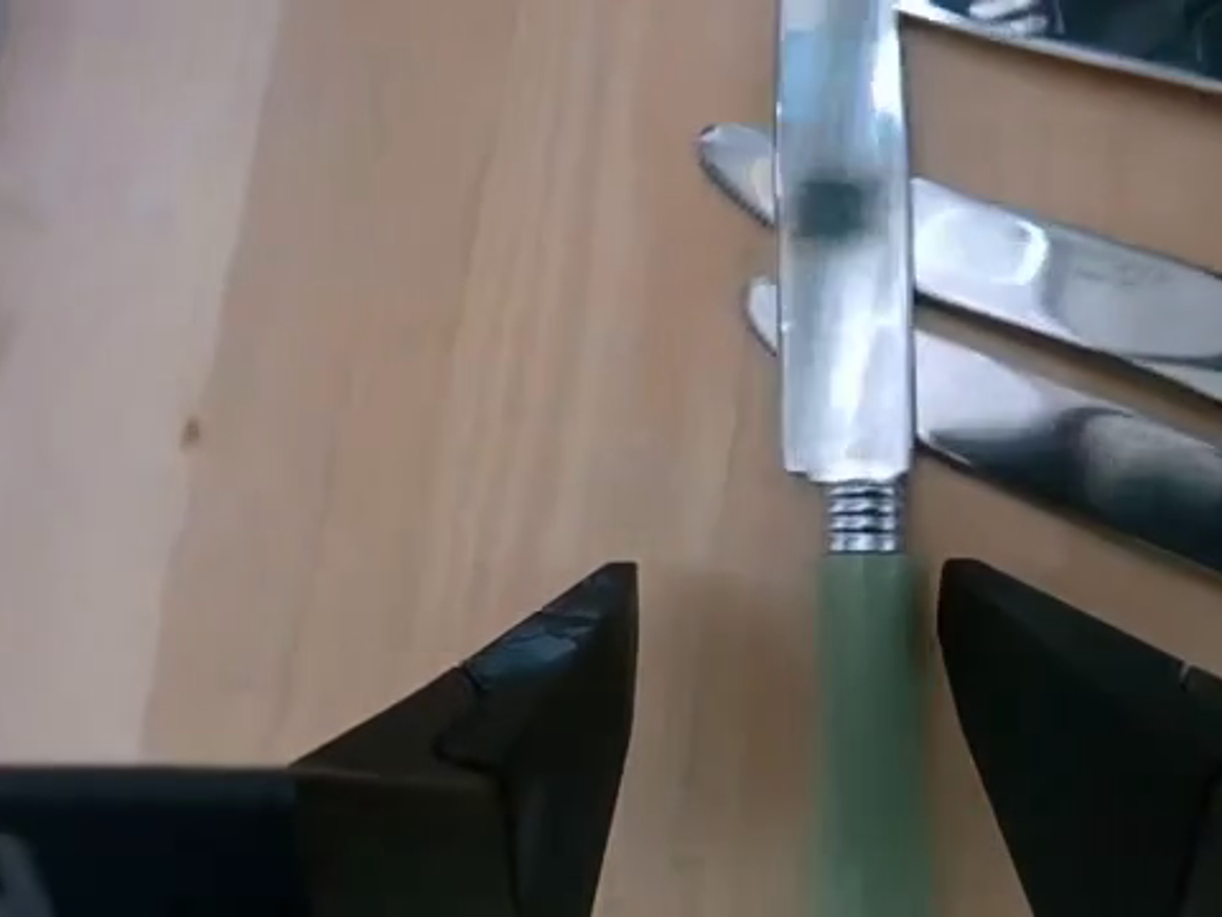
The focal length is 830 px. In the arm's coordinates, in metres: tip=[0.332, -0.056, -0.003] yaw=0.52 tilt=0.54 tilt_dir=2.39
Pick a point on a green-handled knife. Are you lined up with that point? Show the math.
Green-handled knife: at (864, 689)
Spot straight below the gripper: (791, 609)
Offset right in the image ≈ 0.010 m
Offset up in the image ≈ -0.010 m
Image right, in the arm's axes = (cos(yaw), sin(yaw)) = (cos(0.52), sin(0.52)) = (0.868, 0.497)
Image up, in the arm's axes = (-sin(yaw), cos(yaw)) = (-0.497, 0.868)
Move = offset right * image right + offset up * image up = 0.010 * (0.868, 0.497) + (-0.010) * (-0.497, 0.868) = (0.014, -0.004) m
Target = tip + move = (0.332, -0.056) + (0.014, -0.004) = (0.346, -0.060) m
Length of the move = sqrt(0.014^2 + (-0.004)^2) = 0.015 m
Lined up (within 0.02 m)? 0.015 < 0.02, so yes
